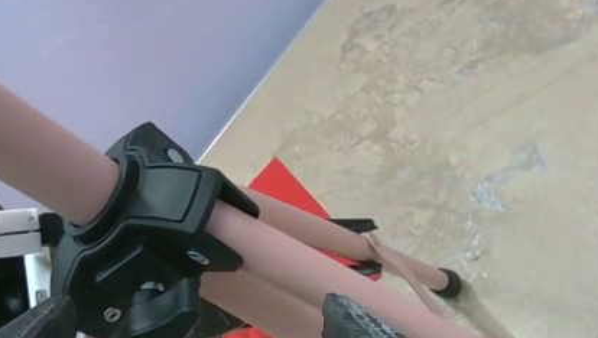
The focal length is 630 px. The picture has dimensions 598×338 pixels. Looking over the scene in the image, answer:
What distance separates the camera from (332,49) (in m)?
0.693

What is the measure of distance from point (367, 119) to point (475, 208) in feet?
0.519

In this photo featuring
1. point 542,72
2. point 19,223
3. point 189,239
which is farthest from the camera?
point 542,72

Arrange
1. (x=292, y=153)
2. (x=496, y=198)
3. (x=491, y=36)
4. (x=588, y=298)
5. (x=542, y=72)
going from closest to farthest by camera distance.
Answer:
(x=588, y=298) → (x=496, y=198) → (x=542, y=72) → (x=491, y=36) → (x=292, y=153)

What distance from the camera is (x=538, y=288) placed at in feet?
1.351

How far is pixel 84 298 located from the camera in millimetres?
159

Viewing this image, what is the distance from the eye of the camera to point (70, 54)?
68.4 centimetres

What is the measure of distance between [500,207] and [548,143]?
0.054 m

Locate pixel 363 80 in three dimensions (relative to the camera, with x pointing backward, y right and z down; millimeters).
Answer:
(-631, 58, -84)

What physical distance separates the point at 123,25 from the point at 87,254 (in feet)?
1.953

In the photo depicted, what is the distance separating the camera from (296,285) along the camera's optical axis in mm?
164

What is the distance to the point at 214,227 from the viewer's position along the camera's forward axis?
15.4 cm

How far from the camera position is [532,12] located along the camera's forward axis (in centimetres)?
54.3

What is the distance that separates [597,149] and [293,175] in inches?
10.48

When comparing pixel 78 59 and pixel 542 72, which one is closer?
pixel 542 72

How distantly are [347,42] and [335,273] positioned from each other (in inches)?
21.27

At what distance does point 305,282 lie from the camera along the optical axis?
0.163 meters

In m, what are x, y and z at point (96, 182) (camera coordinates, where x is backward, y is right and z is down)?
(-0.153, -0.051, 0.003)

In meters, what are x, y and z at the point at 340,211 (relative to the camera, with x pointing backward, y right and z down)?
(-0.556, 0.034, 0.038)

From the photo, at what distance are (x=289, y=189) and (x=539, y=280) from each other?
0.850ft

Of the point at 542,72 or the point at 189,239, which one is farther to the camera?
the point at 542,72

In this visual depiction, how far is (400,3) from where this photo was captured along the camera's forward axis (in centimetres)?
65.9

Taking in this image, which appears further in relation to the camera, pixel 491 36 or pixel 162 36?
pixel 162 36
